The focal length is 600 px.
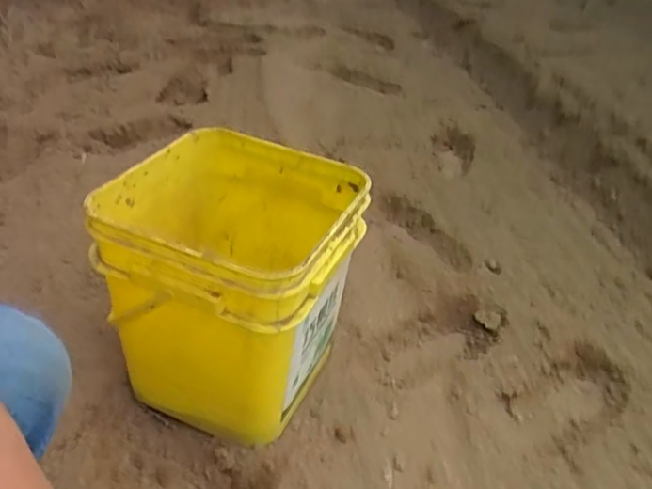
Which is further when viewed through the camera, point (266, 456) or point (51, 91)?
point (51, 91)

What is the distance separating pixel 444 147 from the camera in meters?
1.718

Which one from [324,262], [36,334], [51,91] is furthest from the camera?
[51,91]

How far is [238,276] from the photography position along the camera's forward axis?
21.25 inches

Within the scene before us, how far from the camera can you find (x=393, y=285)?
105.5 cm

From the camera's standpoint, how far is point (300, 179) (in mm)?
727

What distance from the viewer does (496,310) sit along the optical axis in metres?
1.014

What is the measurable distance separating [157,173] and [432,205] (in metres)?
0.718

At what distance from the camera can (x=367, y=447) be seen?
73.4cm

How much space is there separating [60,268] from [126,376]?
10.65 inches

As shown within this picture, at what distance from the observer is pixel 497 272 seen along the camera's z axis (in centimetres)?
110.8

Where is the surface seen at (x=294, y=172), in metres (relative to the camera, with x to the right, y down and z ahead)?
(-0.039, -0.087, 0.724)

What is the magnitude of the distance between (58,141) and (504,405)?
1083mm

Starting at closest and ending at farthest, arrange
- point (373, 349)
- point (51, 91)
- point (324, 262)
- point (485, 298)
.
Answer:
point (324, 262) < point (373, 349) < point (485, 298) < point (51, 91)

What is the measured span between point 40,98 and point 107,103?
0.196 m

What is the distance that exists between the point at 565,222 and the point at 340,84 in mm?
758

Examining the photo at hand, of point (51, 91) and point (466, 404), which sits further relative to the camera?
point (51, 91)

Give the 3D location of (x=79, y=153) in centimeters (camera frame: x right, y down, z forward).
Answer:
(-52.7, -19.4, 127.8)

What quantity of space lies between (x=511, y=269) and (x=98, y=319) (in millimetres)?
724

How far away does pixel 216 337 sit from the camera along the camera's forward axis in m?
0.628

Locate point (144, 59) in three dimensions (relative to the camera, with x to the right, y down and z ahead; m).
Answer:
(-0.529, -0.539, 1.742)

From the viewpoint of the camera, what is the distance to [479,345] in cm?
95.6

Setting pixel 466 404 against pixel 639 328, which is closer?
pixel 466 404
